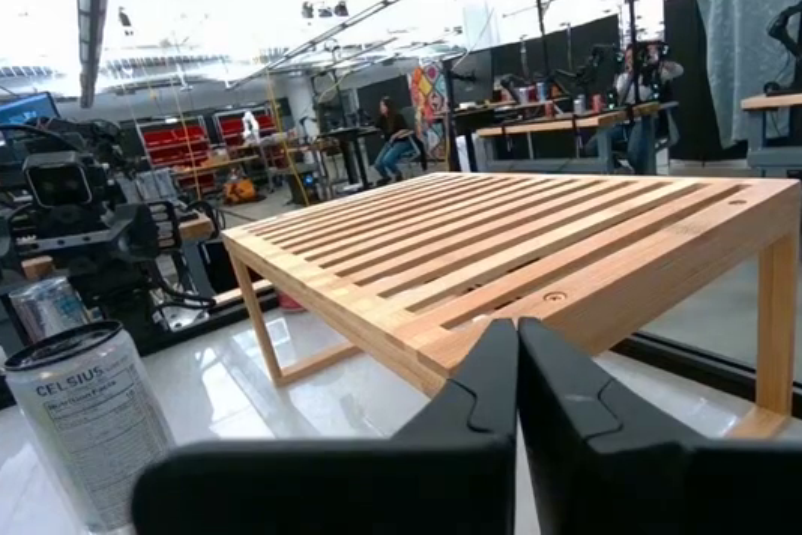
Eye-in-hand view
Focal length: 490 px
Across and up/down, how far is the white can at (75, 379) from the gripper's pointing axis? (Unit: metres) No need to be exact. Left: 0.22 metres; down: 0.09 metres.
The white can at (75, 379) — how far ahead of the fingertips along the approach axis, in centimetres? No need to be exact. 13 centimetres.
